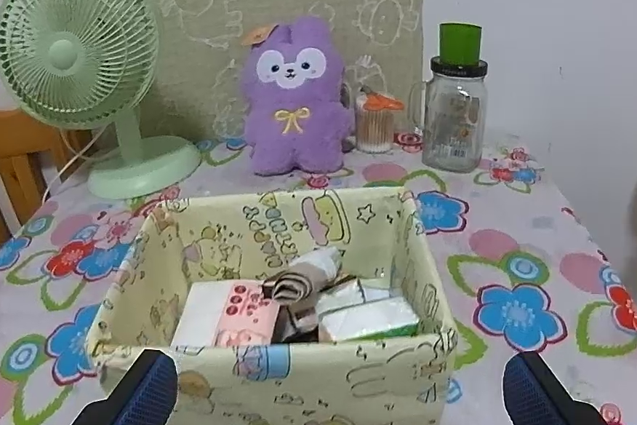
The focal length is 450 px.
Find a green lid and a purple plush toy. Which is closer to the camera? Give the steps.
Green lid: at (460, 44), depth ≈ 48.0 cm
Purple plush toy: at (296, 100), depth ≈ 53.7 cm
Comparison: 48.0 < 53.7
Answer: green lid
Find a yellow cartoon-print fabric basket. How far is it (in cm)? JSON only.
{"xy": [299, 398], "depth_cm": 22.0}
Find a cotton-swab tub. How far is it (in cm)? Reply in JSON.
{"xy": [376, 125], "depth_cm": 59.4}
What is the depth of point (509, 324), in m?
0.339
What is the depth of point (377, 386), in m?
0.218
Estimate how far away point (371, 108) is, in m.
0.548
